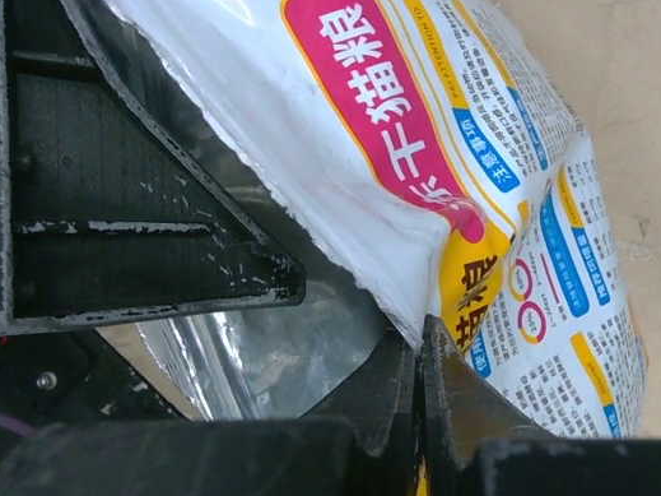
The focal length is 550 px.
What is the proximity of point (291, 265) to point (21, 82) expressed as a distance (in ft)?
0.260

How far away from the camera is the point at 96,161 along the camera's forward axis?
0.149m

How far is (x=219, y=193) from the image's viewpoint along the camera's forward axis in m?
0.160

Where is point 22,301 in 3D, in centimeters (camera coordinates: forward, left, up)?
(13.9, 7.0, -1.2)

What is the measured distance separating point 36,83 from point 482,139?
116 millimetres

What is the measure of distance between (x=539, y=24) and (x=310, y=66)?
0.317 metres

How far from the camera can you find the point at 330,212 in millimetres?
133

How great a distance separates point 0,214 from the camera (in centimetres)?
13.1

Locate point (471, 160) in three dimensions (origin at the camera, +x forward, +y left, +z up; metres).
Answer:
(0.160, -0.042, 0.026)

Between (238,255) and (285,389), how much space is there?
1.76 inches

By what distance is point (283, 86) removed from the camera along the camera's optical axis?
0.475 ft

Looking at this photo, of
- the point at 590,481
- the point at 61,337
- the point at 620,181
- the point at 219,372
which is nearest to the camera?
the point at 590,481

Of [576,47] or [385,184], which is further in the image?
[576,47]

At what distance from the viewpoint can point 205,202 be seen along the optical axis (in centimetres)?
16.1

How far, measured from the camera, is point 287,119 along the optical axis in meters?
0.143

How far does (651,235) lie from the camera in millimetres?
376

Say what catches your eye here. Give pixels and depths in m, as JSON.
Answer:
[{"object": "bag", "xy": [434, 151], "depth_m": 0.156}]

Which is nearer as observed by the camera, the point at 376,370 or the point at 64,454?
the point at 64,454
